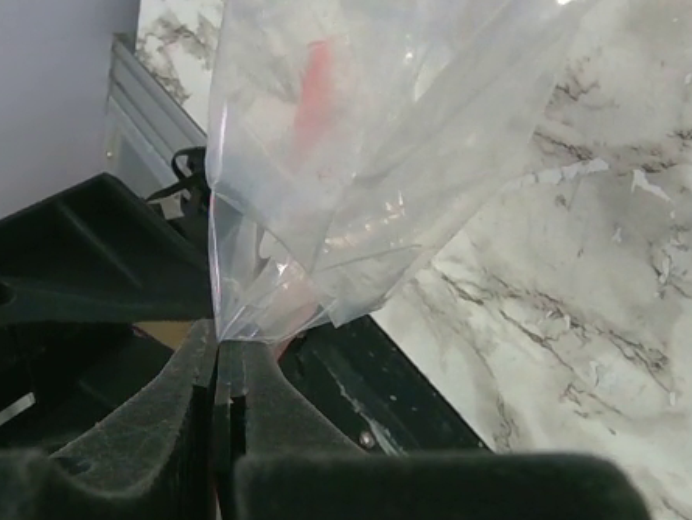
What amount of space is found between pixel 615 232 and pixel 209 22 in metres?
0.36

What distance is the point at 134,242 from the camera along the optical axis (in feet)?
0.73

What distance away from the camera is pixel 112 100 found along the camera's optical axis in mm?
707

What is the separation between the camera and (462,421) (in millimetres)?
408

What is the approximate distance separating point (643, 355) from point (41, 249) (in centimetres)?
25.5

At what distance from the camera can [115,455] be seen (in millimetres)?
73

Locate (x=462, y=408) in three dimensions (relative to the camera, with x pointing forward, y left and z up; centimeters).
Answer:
(40.5, -6.6, -8.6)

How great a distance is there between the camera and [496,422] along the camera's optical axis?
0.39 metres

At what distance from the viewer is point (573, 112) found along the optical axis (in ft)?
1.03

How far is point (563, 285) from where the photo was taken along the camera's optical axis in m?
0.34

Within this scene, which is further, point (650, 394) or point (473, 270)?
point (473, 270)

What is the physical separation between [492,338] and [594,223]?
9.0 cm

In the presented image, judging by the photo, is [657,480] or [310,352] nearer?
[657,480]

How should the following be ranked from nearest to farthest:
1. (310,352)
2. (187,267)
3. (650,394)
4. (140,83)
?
(187,267), (650,394), (310,352), (140,83)

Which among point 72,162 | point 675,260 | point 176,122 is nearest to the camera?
point 675,260

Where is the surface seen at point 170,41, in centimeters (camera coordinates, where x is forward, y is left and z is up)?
(58.5, 15.8, 19.6)

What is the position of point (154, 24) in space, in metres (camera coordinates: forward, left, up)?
(0.602, 0.178, 0.218)

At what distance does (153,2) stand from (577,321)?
46.9cm

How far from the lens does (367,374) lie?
46.7 centimetres

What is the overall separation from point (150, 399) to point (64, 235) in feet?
0.47

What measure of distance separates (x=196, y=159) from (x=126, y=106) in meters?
0.16

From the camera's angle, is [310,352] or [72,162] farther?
[72,162]

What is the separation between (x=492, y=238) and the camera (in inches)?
14.31
